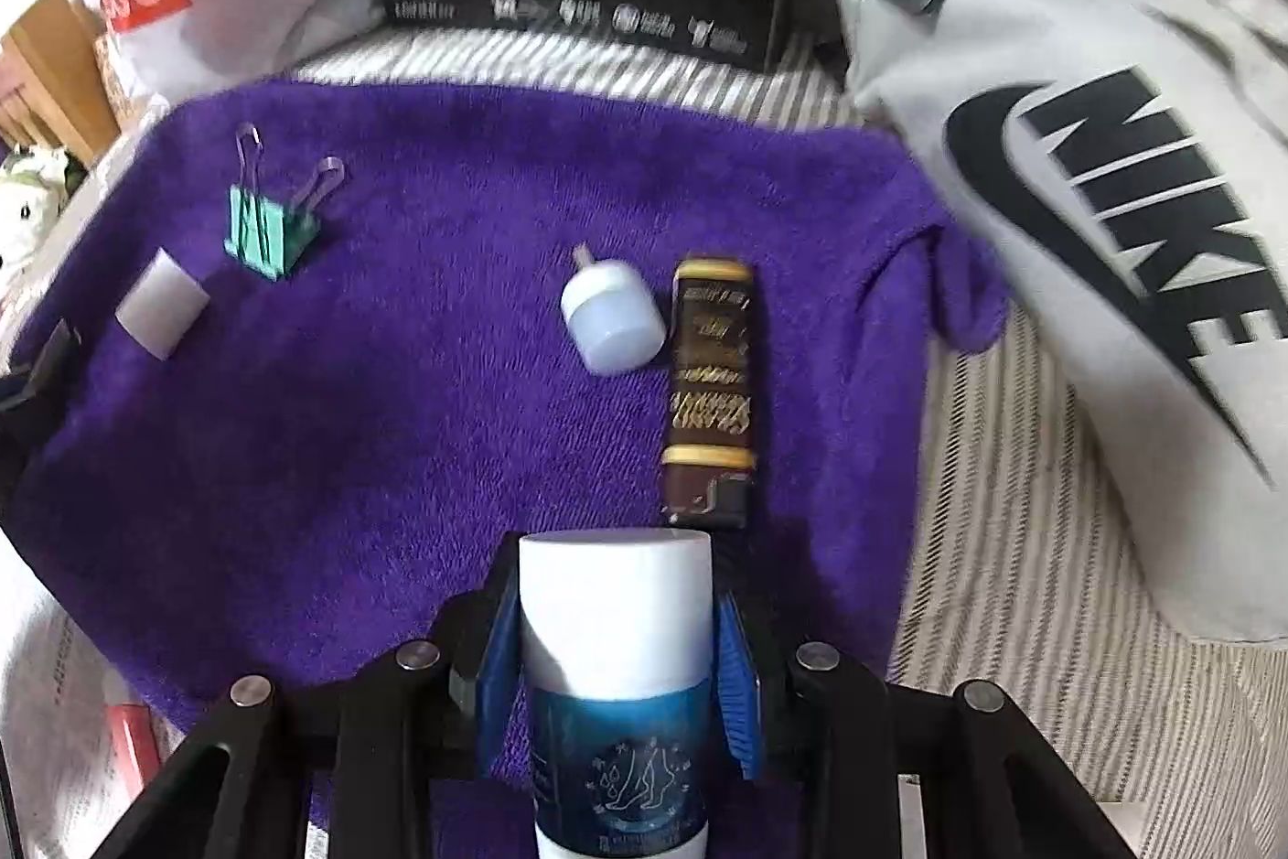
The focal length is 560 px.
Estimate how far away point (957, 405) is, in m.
0.15
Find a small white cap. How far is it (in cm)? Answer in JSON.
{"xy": [613, 318], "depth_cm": 13.9}
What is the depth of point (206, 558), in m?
0.14
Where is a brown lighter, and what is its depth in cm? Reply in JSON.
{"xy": [709, 459], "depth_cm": 13.5}
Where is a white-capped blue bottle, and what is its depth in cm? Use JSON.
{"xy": [617, 607], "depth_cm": 8.9}
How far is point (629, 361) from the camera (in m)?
0.15
